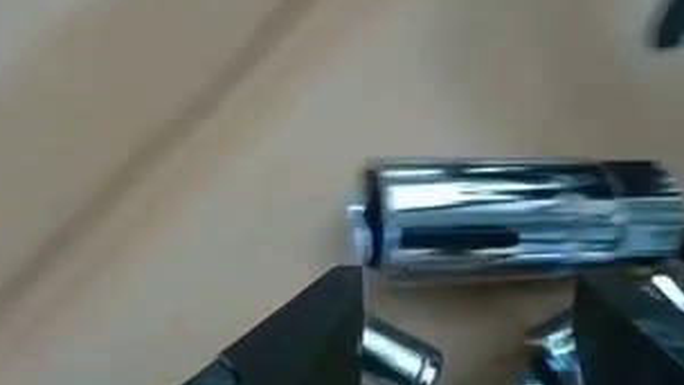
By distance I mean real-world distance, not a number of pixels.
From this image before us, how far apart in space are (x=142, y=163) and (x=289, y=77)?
33 millimetres

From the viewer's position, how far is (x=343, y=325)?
88 mm

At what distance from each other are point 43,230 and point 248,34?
54 millimetres

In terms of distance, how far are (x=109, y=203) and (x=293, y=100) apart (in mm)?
39

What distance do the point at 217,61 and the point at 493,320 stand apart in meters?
0.071

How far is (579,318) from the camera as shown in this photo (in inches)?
4.01

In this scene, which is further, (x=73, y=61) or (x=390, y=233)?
(x=73, y=61)

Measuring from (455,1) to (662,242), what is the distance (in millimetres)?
72

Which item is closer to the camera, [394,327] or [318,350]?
[318,350]

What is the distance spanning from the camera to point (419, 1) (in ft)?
0.525

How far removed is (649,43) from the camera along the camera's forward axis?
169mm

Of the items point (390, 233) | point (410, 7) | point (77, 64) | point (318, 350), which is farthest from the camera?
point (410, 7)

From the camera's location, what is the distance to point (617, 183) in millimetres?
121

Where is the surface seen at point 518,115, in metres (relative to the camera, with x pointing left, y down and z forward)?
(-0.037, -0.016, 0.150)

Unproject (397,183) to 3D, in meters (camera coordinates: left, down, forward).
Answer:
(-0.009, -0.002, 0.114)

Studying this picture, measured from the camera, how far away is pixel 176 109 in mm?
135

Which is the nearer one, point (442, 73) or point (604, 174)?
point (604, 174)

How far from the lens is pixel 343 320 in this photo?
8.8 centimetres

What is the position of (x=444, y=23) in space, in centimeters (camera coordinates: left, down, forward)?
(-2.3, -3.7, 15.8)

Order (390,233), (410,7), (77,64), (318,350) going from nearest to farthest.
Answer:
(318,350), (390,233), (77,64), (410,7)

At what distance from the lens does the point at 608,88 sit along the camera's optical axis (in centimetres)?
15.9

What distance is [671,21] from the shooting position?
4.94 inches

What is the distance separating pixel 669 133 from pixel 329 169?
79 mm
